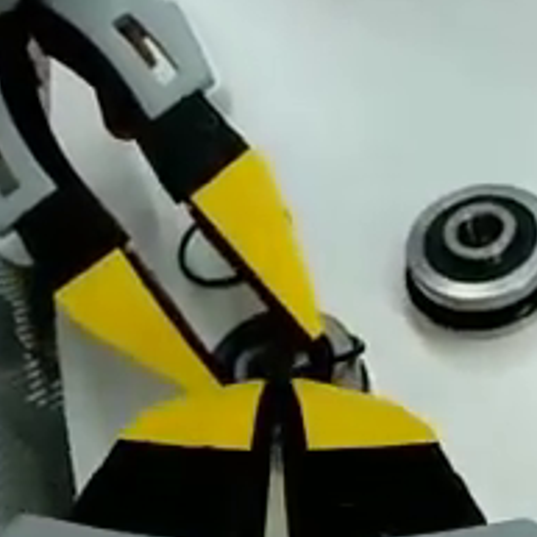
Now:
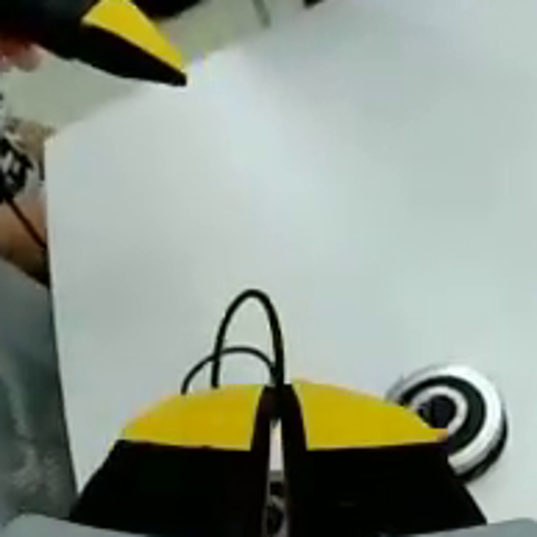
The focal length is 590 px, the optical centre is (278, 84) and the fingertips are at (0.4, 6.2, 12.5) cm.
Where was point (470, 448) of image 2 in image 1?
[518, 273]
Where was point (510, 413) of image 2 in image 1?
out of view
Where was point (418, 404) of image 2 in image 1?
[456, 225]
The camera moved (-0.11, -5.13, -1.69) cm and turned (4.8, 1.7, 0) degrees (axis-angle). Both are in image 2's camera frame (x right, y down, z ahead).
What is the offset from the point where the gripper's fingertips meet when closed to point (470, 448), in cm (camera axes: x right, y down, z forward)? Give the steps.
In image 1: (518, 273)
Lens distortion: too large to triangulate
Depth by eye ≈ 14.7 cm
Right of the camera ≈ 5.8 cm
Down from the camera ≈ 11.0 cm
From the fingertips = (right, down, depth) - fingertips = (5.8, 11.0, 14.7) - (0.4, 6.2, 12.5) = (5.4, 4.8, 2.2) cm
Between the fingers? no
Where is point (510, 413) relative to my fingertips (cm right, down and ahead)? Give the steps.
In image 1: out of view, so can't triangulate
Depth by eye ≈ 16.7 cm
Right of the camera ≈ 7.9 cm
Down from the camera ≈ 11.2 cm
From the fingertips = (right, down, depth) - fingertips = (7.9, 11.2, 16.7) - (0.4, 6.2, 12.5) = (7.5, 5.0, 4.2) cm
Between the fingers? no
